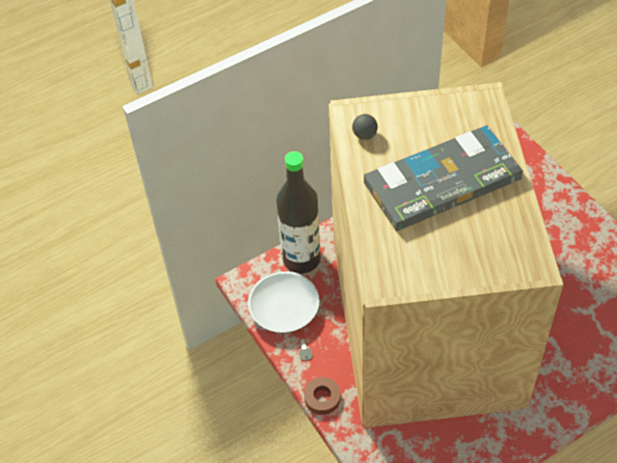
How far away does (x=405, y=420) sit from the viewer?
1.828 m

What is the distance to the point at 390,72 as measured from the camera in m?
2.359

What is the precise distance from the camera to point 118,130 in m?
3.182

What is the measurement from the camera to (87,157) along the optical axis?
3.123m

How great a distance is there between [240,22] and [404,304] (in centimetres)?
211.0

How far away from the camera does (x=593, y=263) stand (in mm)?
2020

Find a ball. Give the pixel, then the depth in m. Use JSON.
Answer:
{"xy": [364, 126], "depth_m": 1.673}

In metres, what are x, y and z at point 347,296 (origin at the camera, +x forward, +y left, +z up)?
(1.840, -0.069, -0.114)

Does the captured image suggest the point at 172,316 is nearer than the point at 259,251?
No

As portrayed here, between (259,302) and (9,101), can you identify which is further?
(9,101)

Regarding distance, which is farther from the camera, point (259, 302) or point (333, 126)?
point (259, 302)

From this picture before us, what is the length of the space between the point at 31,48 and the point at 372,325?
2.226 meters

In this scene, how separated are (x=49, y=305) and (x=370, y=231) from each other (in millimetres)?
1469

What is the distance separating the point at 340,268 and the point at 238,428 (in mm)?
799

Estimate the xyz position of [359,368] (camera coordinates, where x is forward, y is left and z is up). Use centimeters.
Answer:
(175.3, -8.5, -23.0)

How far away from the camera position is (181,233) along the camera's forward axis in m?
2.351

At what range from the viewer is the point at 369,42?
2243mm

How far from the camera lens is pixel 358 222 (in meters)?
1.608
